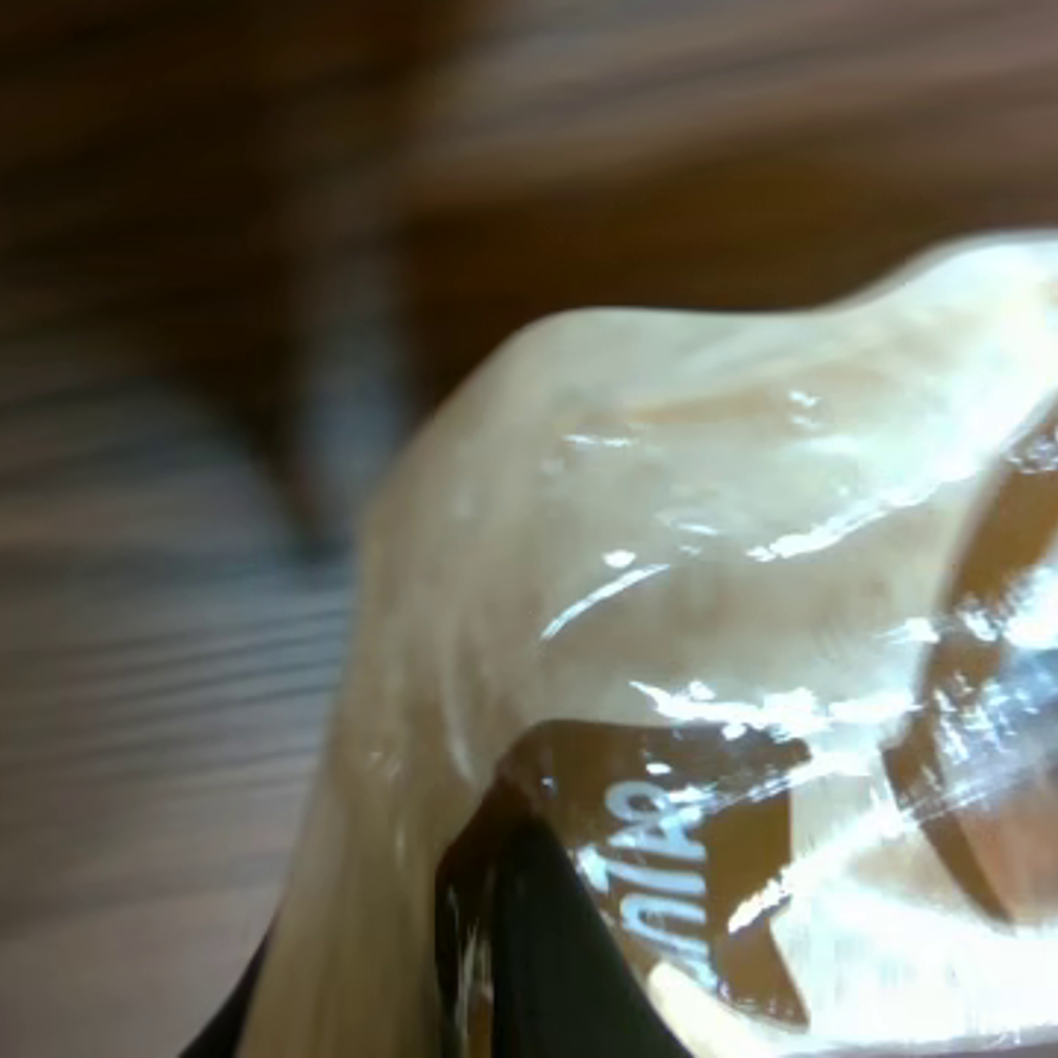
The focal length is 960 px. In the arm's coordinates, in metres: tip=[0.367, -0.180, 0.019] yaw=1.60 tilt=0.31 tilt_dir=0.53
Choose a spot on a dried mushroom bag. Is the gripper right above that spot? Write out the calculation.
Dried mushroom bag: pixel (856, 730)
Spot straight below the gripper: (405, 715)
Gap right in the image ≈ 0.060 m
Gap up in the image ≈ -0.016 m
Image right, in the arm's axes = (cos(yaw), sin(yaw)) = (cos(1.60), sin(1.60)) = (-0.029, 1.000)
Image up, in the arm's axes = (-sin(yaw), cos(yaw)) = (-1.000, -0.029)
Move = gap right * image right + gap up * image up = 0.060 * (-0.029, 1.000) + (-0.016) * (-1.000, -0.029) = (0.014, 0.060) m
New position = tip + move = (0.367, -0.180) + (0.014, 0.060) = (0.381, -0.120) m
Distance to move = sqrt(0.014^2 + 0.060^2) = 0.062 m
Lined up (within 0.02 m)? 0.062 >= 0.02, so no
